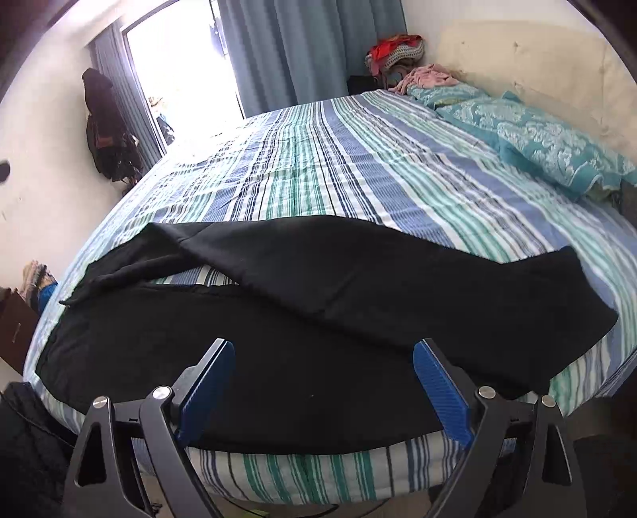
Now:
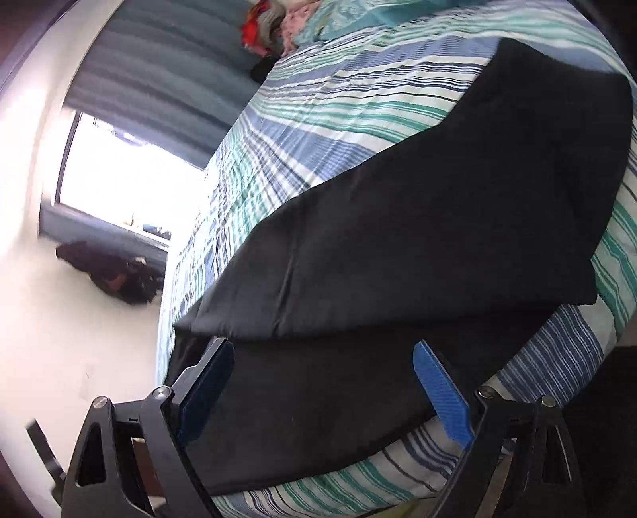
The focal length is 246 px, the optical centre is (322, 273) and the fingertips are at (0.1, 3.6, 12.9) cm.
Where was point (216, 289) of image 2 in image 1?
[238, 233]
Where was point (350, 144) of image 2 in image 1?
[433, 222]
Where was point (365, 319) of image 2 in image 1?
[402, 343]
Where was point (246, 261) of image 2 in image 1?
[296, 237]
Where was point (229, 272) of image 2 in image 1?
[265, 230]
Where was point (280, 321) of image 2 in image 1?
[326, 310]
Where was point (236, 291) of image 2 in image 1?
[269, 252]
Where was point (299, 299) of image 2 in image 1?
[354, 305]
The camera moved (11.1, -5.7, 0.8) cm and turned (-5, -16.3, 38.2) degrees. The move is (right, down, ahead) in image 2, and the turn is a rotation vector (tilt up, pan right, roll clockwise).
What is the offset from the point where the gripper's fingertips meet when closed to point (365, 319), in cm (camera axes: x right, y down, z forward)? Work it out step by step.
Same point in image 1: (402, 343)
Lens distortion: too large to triangulate
Depth by eye ≈ 14.3 cm
Right of the camera = (x - centre x) · depth / focal length = (365 - 322) · 14.3 / 246 = 2.5 cm
Down from the camera = (y - centre y) · depth / focal length = (319 - 273) · 14.3 / 246 = 2.7 cm
Offset = (right, down, depth) - fingertips = (2.5, 2.7, 14.3) - (0.1, 3.6, 12.9) = (2.4, -0.9, 1.4) cm
If I closed now, would that point be between the fingertips? no
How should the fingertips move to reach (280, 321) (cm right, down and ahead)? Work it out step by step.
Same point in image 1: (326, 310)
Lens distortion: small
Without the rotation = (326, 310) rotated by (5, 16.3, -38.2) degrees = (409, 257)
Parallax in x = 409 - 280 = 129 px
Pixels from centre = 409 - 322 = 87 px
Depth = (focal length · move right - pixels from centre · move ahead) / parallax = (246 · 11.1 - 87 · 0.8) / 129 = (2730.6 - 69.6) / 129 = 2661 / 129 = 20.6 cm
Right of the camera = (x - centre x) · depth / focal length = (280 - 322) · 20.6 / 246 = -3.5 cm
Down from the camera = (y - centre y) · depth / focal length = (321 - 273) · 20.6 / 246 = 4.0 cm
Offset = (right, down, depth) - fingertips = (-3.5, 4.0, 20.6) - (0.1, 3.6, 12.9) = (-3.6, 0.4, 7.7) cm
If I closed now, would that point be between the fingertips? no
